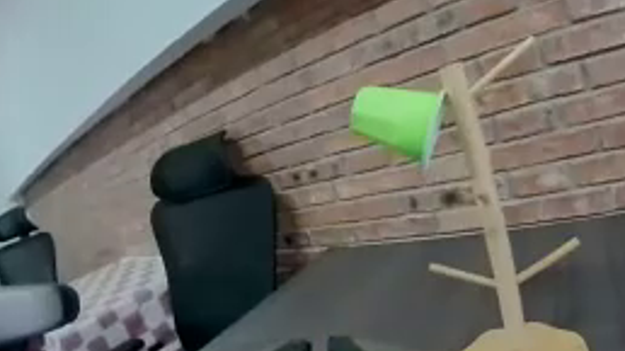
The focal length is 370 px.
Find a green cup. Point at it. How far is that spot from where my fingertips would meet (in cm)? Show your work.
Where the fingertips would meet: pixel (298, 333), depth: about 10.7 cm
Green cup: pixel (393, 117), depth: about 32.3 cm
Forward = object depth - fingertip depth = 32.3 - 10.7 = 21.6 cm
Right of the fingertips: about 7.1 cm
Down from the fingertips: about -9.2 cm
Distance = sqrt(forward^2 + right^2 + down^2) = sqrt(21.6^2 + 7.1^2 + (-9.2)^2) = 24.5 cm
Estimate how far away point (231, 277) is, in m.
1.019
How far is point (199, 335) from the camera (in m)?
1.085
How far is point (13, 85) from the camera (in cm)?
203.4
